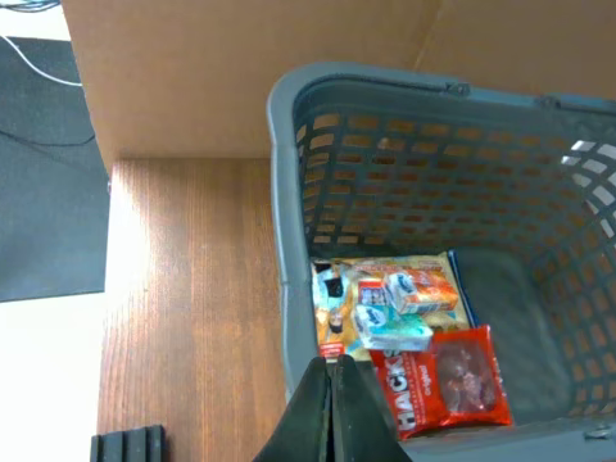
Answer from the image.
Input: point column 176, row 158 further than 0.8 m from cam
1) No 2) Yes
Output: 1) No
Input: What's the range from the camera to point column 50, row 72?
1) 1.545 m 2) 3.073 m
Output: 1) 1.545 m
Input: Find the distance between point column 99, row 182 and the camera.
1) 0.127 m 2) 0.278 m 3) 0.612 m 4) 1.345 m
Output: 4) 1.345 m
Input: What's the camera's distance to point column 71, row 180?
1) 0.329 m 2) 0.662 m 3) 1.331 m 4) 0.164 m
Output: 3) 1.331 m
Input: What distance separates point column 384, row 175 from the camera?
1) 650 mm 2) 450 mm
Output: 2) 450 mm
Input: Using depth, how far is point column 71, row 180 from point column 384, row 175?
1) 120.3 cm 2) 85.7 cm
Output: 1) 120.3 cm
